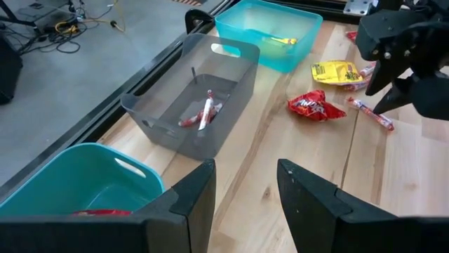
Query: How far to the left or right of where the gripper is pointing is the teal bin @ (92, 178)? In cm, please.
Result: 18.1 cm to the left
Query: Determine the left-right offset of the yellow packet @ (332, 72) from the fingertips. In cm, please.
Result: 18.1 cm to the right
Query: The red candy packet @ (309, 105) sideways from the fingers: how far? In cm, please.
Result: 11.6 cm to the right
Query: How far must you still advance to be level with the teal bin @ (92, 178)? In cm, please.
Result: 15.1 cm
Query: What's the distance to the yellow packet @ (332, 72) from the camera position? In cm, please.
Result: 40.9 cm
Query: Would moving the gripper 44 cm in its pointing direction leave it still before the red candy packet @ (309, 105)?
Result: no
